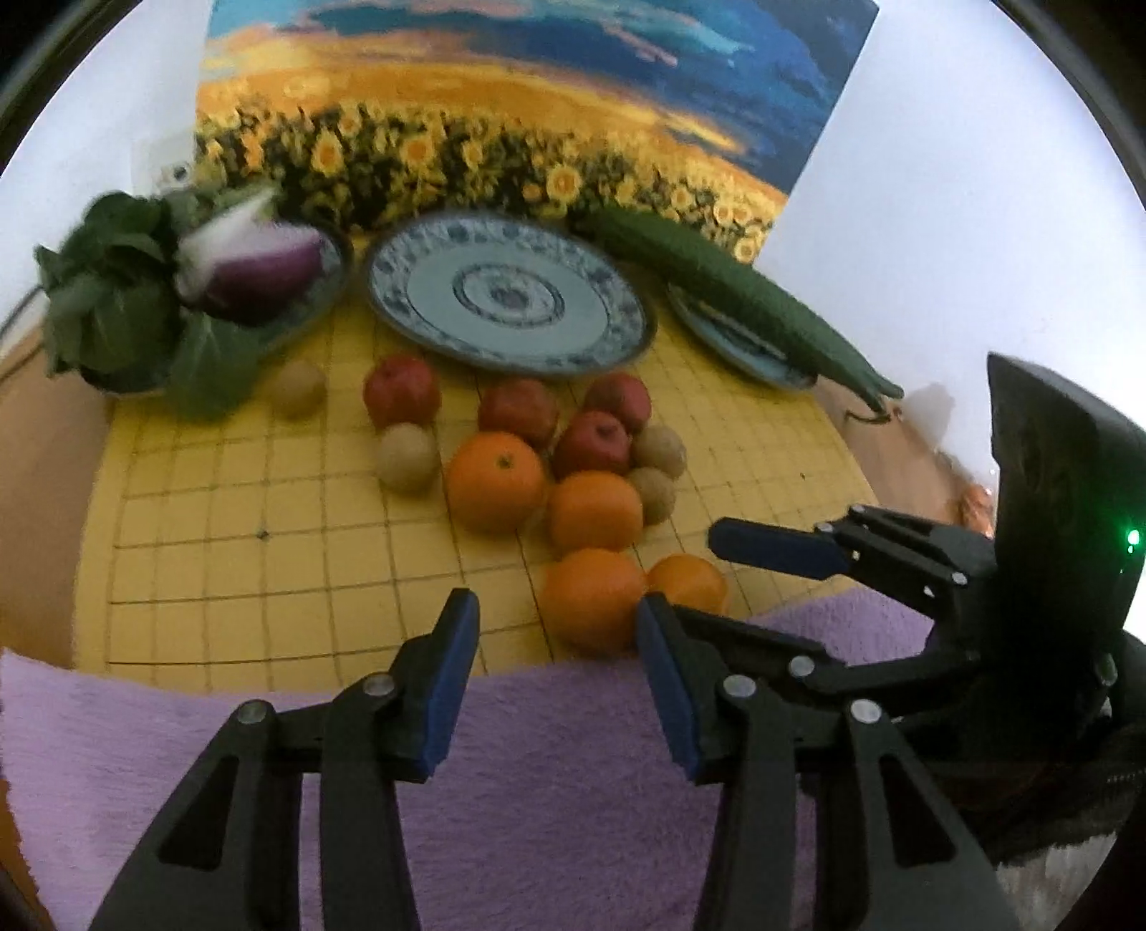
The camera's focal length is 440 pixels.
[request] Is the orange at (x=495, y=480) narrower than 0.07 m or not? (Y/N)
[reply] Y
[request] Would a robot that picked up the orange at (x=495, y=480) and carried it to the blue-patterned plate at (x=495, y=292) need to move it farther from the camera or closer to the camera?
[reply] Farther
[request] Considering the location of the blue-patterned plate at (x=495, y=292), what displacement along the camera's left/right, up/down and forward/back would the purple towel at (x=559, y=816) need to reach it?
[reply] Left 0.036 m, up 0.216 m, forward 0.133 m
